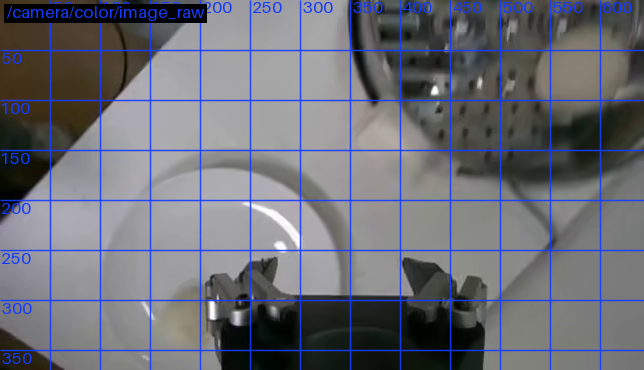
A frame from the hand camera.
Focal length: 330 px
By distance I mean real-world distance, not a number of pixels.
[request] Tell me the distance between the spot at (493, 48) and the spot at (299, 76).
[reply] Approximately 23.6 centimetres.
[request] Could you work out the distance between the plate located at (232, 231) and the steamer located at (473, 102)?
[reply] Approximately 33.4 centimetres.
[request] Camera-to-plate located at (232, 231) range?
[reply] Approximately 45.6 centimetres.
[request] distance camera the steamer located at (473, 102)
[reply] Approximately 32.6 centimetres.
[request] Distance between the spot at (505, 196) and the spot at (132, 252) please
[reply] Approximately 53.8 centimetres.
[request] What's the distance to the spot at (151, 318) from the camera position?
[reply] Approximately 45.6 centimetres.
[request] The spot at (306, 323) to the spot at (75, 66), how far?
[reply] Approximately 126.3 centimetres.
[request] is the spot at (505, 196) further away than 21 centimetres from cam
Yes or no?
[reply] Yes.
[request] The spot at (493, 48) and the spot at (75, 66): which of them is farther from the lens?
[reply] The spot at (75, 66).
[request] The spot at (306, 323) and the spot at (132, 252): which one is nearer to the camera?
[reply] The spot at (306, 323).
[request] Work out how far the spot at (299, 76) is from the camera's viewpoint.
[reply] Approximately 44.7 centimetres.
